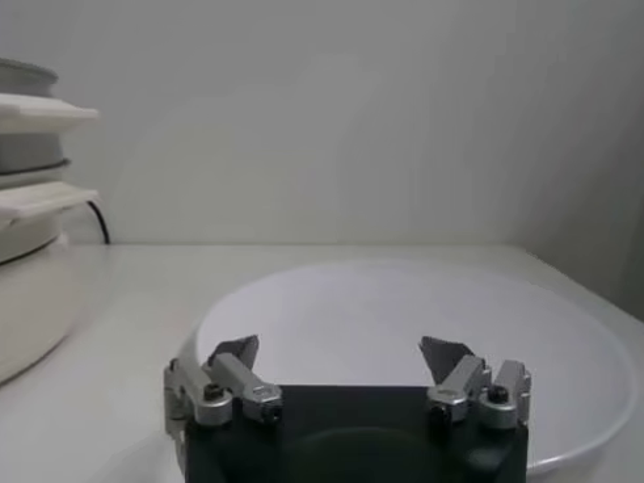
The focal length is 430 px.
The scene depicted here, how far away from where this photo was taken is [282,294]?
0.425 m

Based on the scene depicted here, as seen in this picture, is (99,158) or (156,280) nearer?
(156,280)

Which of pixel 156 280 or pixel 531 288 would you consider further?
pixel 156 280

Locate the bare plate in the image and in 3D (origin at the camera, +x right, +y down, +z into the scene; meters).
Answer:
(422, 315), at (0.100, 0.073, 0.424)

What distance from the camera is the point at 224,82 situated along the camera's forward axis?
23.82 inches

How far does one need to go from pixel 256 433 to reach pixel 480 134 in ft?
1.971

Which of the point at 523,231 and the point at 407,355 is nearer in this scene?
the point at 407,355

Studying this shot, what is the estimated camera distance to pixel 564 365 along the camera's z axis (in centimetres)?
32.3

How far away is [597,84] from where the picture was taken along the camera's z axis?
61.9 cm

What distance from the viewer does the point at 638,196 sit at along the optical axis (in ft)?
2.192

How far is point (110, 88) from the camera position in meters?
0.607

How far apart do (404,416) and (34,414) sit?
10.33 inches

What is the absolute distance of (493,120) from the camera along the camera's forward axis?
0.628m

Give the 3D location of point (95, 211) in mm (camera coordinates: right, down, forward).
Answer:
(-346, -45, 651)

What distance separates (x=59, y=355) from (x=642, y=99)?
0.801 m

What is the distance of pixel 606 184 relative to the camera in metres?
0.661

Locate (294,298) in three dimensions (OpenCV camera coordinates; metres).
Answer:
(-0.027, 0.057, 0.426)

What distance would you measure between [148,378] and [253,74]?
44.1 centimetres
